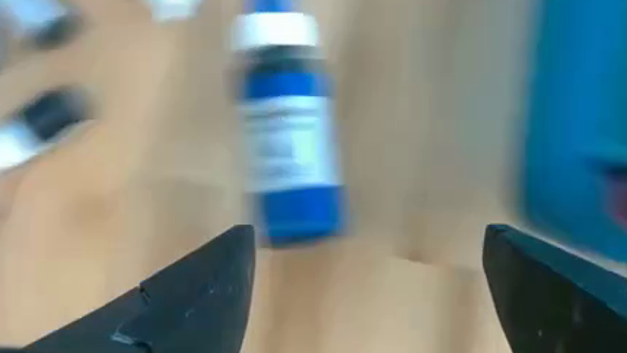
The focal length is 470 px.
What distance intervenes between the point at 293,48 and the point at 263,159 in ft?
0.15

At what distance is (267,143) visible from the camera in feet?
0.63

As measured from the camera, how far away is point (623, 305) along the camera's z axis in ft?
0.21

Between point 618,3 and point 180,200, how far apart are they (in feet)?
0.79

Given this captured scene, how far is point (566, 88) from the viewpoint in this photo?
0.757 ft

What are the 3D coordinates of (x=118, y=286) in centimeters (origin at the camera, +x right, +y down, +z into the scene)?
(-8.3, 4.7, 20.8)

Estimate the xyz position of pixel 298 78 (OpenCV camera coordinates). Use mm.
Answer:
(-6, -40, 192)

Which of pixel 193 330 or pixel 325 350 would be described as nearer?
pixel 193 330

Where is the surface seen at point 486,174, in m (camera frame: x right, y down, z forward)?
(0.083, -0.001, 0.226)

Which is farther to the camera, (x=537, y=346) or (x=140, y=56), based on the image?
(x=140, y=56)

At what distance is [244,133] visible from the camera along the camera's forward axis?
21.7 centimetres

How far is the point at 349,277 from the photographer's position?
0.22m

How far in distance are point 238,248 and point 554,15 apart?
0.22 meters

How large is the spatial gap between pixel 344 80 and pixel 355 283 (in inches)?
3.68

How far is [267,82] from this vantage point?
19.3 centimetres

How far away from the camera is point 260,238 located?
21.4 cm

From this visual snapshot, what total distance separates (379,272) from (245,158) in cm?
8.0

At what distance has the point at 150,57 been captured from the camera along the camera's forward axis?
21.5cm

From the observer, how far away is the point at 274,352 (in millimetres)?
212

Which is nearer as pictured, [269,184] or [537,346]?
[537,346]

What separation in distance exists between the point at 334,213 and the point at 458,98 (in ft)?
0.29
